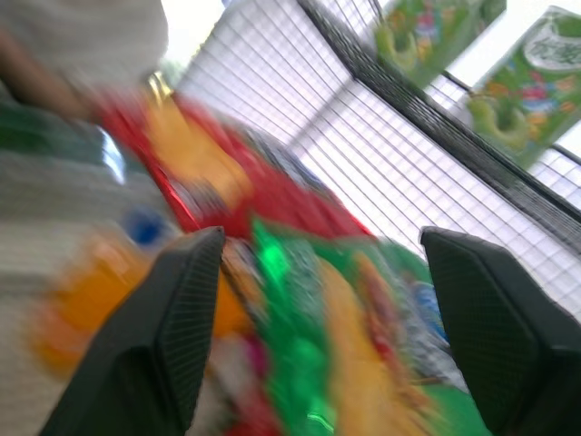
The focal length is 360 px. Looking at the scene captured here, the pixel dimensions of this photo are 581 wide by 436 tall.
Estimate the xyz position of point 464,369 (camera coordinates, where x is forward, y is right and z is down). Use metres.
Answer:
(0.081, 0.040, 0.035)

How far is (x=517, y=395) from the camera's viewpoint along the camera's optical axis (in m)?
0.06

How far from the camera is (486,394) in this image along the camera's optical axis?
0.238 feet

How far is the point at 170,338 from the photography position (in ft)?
0.20

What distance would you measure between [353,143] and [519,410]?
877 mm

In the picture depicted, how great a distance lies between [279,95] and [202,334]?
2.957ft

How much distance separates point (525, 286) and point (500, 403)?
0.02 meters

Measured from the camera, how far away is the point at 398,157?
33.38 inches

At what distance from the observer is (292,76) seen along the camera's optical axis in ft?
2.94

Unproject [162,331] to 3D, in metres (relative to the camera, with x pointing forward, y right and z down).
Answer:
(0.060, -0.021, 0.019)

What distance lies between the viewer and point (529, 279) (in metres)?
0.07

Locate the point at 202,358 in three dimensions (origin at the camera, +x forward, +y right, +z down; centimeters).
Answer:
(8.1, -1.9, 3.2)

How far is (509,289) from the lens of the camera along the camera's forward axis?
67 mm

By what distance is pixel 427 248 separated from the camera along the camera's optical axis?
10.4 cm

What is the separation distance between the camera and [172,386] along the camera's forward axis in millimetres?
63
